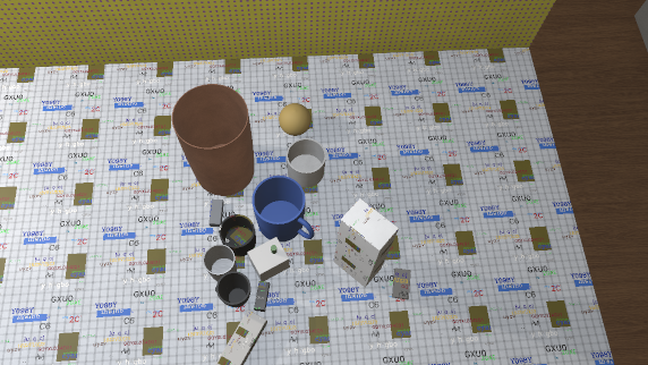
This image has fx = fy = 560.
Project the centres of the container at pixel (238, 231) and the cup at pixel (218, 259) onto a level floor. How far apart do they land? about 6.6 cm
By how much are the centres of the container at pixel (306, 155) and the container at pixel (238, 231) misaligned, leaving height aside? about 20.4 cm
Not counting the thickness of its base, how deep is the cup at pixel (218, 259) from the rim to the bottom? about 6.6 cm
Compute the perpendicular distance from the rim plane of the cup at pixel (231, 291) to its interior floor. about 6.7 cm
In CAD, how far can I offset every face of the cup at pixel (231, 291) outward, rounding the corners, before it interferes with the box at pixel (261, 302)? about 1.3 cm
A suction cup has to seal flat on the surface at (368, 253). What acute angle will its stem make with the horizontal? about 0°
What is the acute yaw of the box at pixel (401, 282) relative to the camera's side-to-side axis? about 82°
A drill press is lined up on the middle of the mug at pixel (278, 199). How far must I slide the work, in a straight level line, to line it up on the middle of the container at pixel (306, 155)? about 12.4 cm
